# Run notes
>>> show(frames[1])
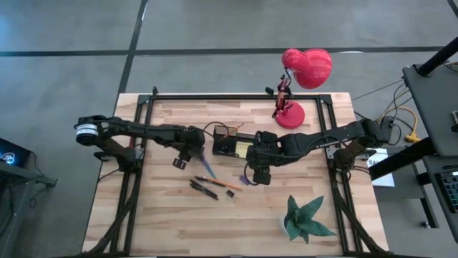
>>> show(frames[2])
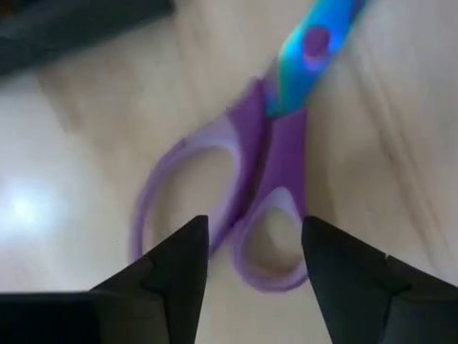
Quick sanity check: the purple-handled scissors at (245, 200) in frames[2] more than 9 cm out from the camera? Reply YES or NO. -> YES
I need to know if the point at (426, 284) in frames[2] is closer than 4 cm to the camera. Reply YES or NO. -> NO
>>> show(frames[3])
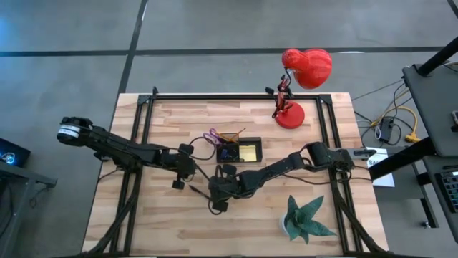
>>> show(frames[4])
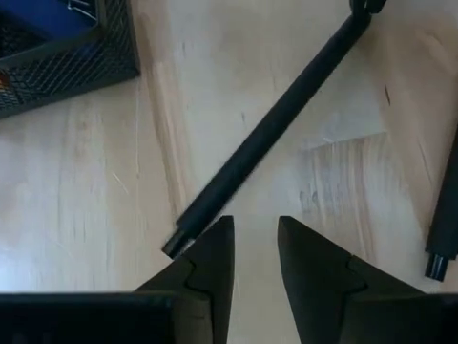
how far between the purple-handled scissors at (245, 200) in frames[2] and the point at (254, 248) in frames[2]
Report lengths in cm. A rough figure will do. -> 2
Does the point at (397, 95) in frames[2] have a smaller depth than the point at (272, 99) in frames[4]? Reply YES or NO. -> YES
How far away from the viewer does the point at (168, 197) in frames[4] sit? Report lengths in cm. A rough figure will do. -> 14
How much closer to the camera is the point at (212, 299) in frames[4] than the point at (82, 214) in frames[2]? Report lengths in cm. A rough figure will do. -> 9
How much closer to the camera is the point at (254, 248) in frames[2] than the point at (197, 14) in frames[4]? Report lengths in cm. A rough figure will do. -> 3
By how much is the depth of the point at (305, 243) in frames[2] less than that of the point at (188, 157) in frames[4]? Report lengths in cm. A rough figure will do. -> 4
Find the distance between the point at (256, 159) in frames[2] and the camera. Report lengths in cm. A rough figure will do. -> 13
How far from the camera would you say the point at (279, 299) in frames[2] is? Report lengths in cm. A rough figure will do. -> 14
